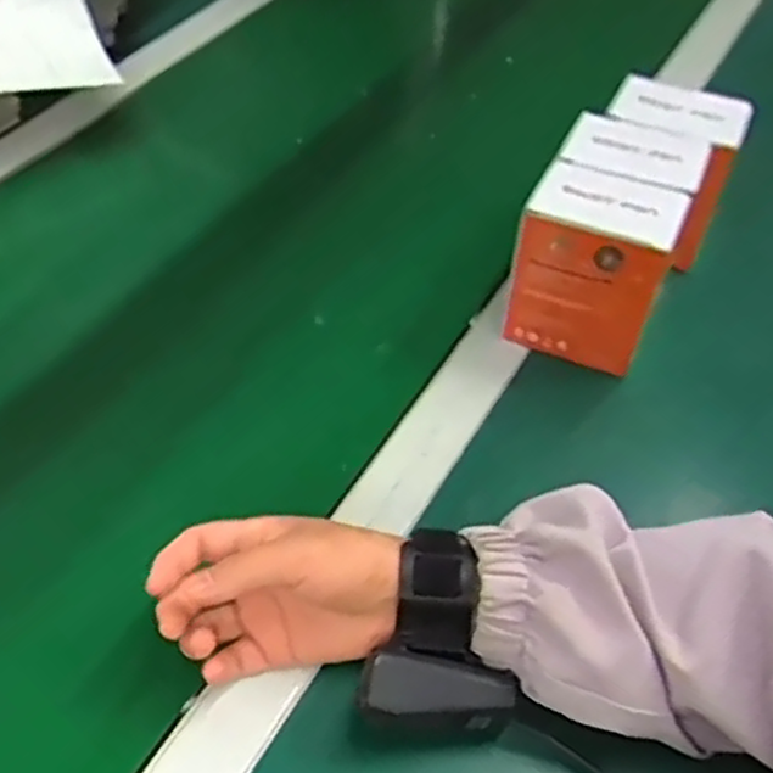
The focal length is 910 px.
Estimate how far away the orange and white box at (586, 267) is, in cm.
56.8
